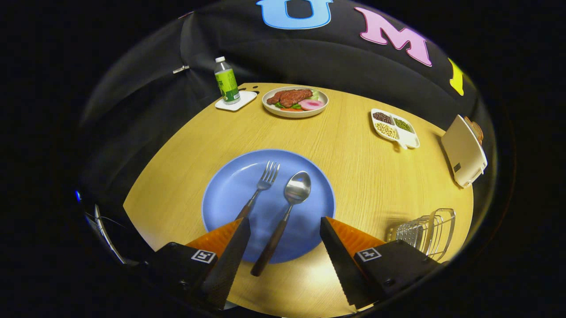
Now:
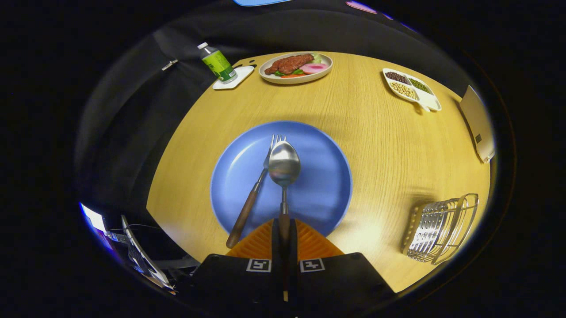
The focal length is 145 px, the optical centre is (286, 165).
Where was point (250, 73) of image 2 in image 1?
[253, 100]
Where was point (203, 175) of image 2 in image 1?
[193, 187]
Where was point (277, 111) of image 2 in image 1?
[273, 140]
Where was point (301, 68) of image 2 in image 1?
[300, 103]
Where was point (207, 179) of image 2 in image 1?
[197, 191]
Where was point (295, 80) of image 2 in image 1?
[292, 114]
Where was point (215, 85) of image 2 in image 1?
[217, 104]
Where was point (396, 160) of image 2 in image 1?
[373, 190]
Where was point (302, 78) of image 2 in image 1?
[299, 113]
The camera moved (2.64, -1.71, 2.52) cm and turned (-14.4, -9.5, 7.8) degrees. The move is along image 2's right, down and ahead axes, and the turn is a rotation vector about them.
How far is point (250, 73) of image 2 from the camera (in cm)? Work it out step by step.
Same point in image 1: (253, 100)
Lens distortion: too large to triangulate
Estimated depth ≈ 36.7 cm
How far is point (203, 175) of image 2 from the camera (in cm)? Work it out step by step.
Same point in image 1: (193, 187)
Lens distortion: too large to triangulate
Estimated depth ≈ 25.1 cm
